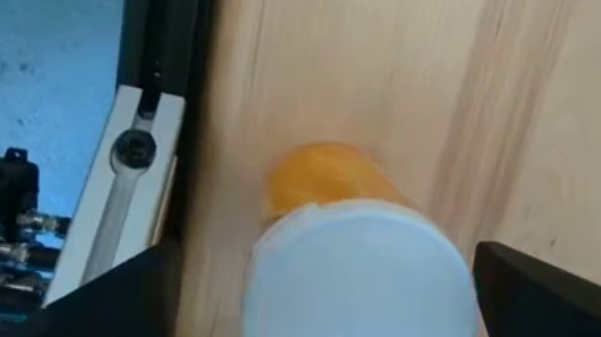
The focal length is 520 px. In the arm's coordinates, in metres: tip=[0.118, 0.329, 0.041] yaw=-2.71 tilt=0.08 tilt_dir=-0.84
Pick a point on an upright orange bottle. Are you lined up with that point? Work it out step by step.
Upright orange bottle: at (357, 293)
Going straight down, the gripper lands at: (340, 260)
Gap right in the picture ≈ 0.002 m
Gap up in the picture ≈ 0.001 m
Picture right, in the arm's axes = (cos(yaw), sin(yaw)) = (cos(-2.71), sin(-2.71)) = (-0.908, -0.418)
Picture up, in the arm's axes = (-sin(yaw), cos(yaw)) = (0.418, -0.908)
Move = gap right * picture right + gap up * picture up = 0.002 * (-0.908, -0.418) + 0.001 * (0.418, -0.908) = (-0.001, -0.002) m
Target = tip + move = (0.118, 0.329) + (-0.001, -0.002) = (0.117, 0.327) m
Distance to move = sqrt((-0.001)^2 + (-0.002)^2) = 0.002 m
Lined up (within 0.02 m)? 0.002 < 0.02, so yes
